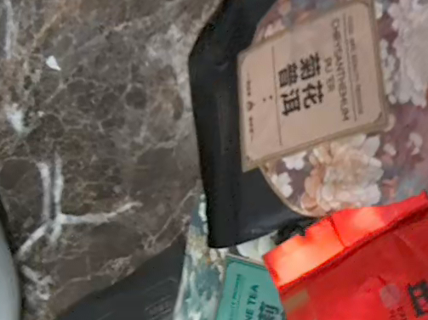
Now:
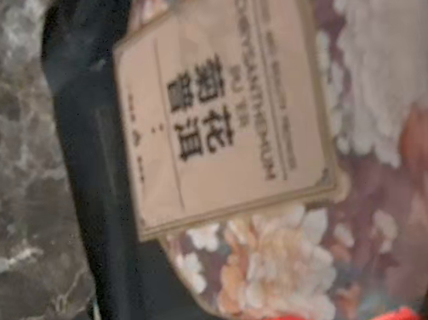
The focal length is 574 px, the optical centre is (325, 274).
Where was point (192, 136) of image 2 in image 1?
[294, 99]
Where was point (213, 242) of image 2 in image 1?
[300, 163]
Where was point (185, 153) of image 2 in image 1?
[287, 110]
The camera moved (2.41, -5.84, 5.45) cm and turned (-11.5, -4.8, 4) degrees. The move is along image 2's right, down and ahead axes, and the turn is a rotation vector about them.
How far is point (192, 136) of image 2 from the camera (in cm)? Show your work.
Match in image 1: (294, 99)
Lens distortion: small, but non-square pixels can throw off triangulation
Depth by eye: about 10.5 cm
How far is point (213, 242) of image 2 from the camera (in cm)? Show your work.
Match in image 1: (300, 163)
Lens distortion: small, but non-square pixels can throw off triangulation
Depth by eye: about 10.7 cm
